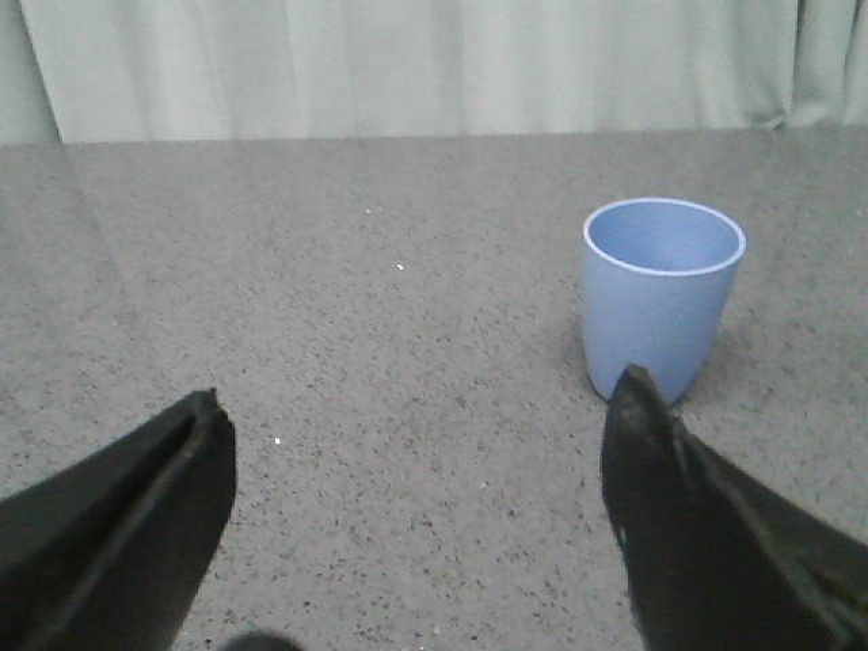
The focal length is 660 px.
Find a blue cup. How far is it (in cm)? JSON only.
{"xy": [661, 257], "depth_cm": 38.4}
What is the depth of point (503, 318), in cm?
46.4
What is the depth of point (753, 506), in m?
0.078
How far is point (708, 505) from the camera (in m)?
0.082
